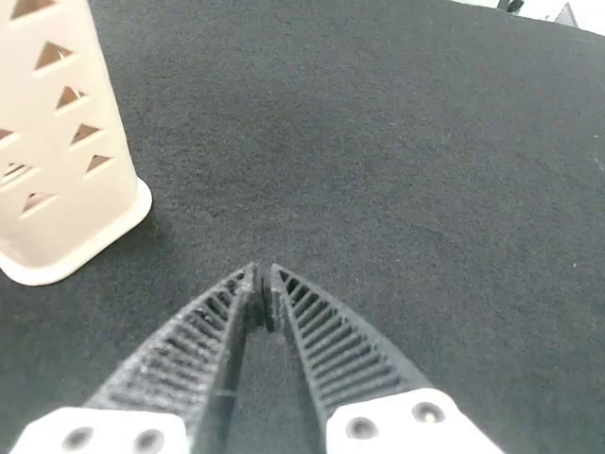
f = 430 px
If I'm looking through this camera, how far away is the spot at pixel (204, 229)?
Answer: 8.2 inches
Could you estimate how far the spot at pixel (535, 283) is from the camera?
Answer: 8.1 inches
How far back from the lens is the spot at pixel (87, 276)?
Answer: 7.5 inches
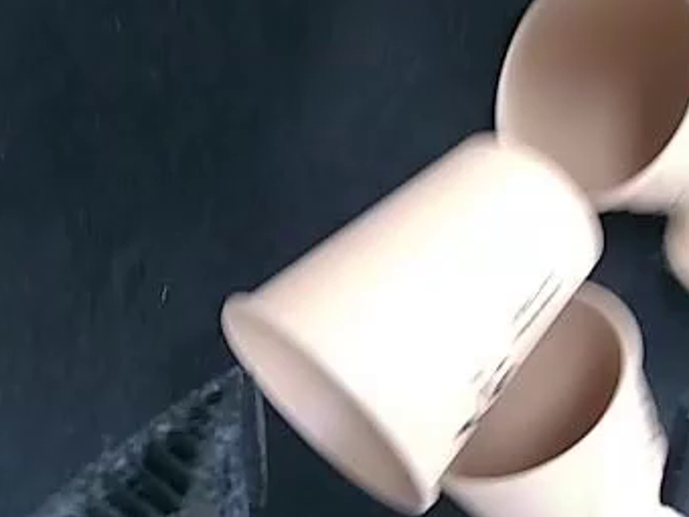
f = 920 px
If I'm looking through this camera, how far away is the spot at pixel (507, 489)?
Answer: 9.5 inches
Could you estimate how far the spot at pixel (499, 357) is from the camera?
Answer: 8.6 inches
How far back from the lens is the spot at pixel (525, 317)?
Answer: 8.7 inches
